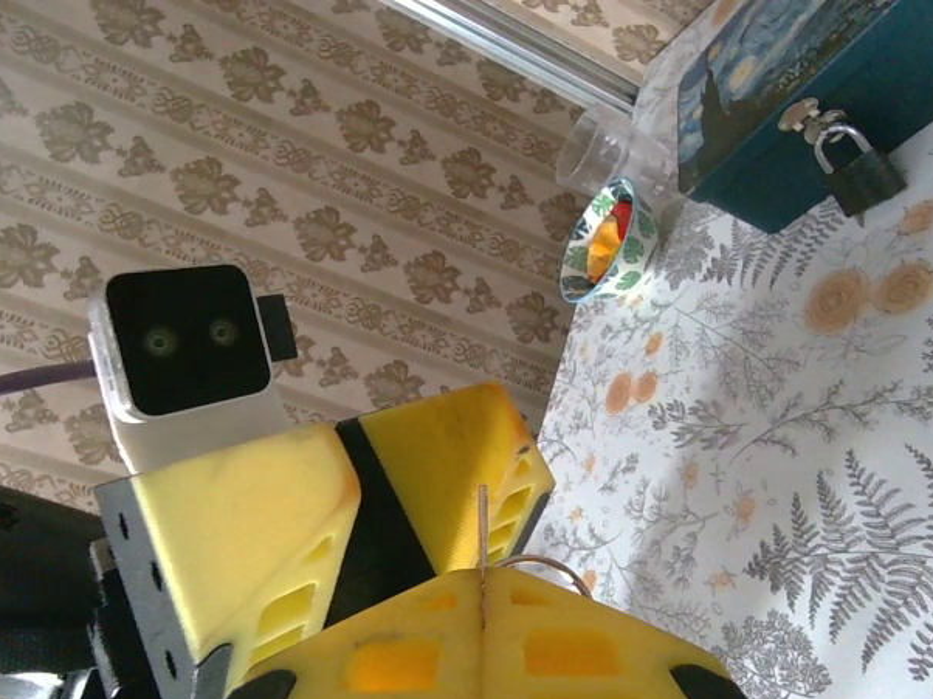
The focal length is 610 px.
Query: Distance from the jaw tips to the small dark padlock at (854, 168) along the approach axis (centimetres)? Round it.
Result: 28 centimetres
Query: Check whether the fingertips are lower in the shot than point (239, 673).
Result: no
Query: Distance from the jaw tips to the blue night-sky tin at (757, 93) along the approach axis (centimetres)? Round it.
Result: 32 centimetres
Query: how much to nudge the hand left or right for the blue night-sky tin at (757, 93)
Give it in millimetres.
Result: right: 166 millimetres
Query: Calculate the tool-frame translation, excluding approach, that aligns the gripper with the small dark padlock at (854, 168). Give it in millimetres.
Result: right: 209 millimetres, up: 28 millimetres
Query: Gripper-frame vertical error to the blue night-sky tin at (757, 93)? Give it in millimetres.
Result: up: 65 millimetres
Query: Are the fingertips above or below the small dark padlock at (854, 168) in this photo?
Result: below
